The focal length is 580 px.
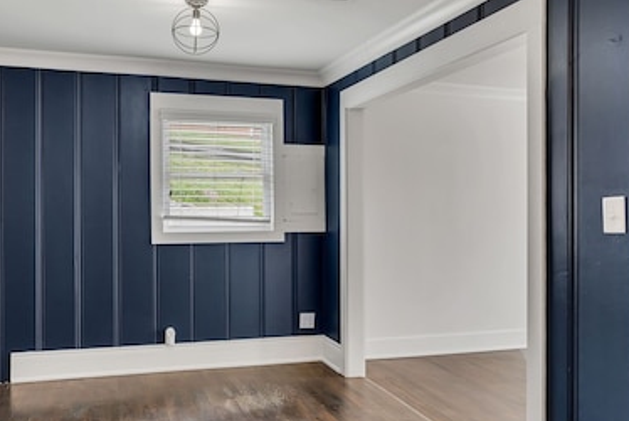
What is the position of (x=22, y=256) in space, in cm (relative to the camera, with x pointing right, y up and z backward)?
(-220, -35, -415)

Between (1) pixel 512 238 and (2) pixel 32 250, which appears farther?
(1) pixel 512 238

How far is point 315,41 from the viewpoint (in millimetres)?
4045

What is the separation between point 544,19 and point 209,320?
328 cm

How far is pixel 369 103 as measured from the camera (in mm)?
4351

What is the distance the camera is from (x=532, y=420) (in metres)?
2.62

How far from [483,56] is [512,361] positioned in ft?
10.2

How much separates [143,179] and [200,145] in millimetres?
538

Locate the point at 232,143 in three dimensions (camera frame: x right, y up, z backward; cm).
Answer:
(-69, 55, -474)

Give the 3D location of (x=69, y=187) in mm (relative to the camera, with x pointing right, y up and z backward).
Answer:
(-1888, 175, -4278)

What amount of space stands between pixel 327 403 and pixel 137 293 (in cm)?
171

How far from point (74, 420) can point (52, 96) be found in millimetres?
2365

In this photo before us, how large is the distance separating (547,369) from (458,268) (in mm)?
2977

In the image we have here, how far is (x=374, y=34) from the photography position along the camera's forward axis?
12.8ft

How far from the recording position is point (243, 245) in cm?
478

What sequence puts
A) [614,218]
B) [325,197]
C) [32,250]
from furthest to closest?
[325,197] → [32,250] → [614,218]

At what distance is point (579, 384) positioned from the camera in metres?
2.41

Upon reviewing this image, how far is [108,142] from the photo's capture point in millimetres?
4389

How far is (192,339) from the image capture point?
15.1 feet

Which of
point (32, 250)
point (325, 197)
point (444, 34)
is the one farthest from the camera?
point (325, 197)

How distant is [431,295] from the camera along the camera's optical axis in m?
5.41

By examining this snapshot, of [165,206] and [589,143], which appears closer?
[589,143]
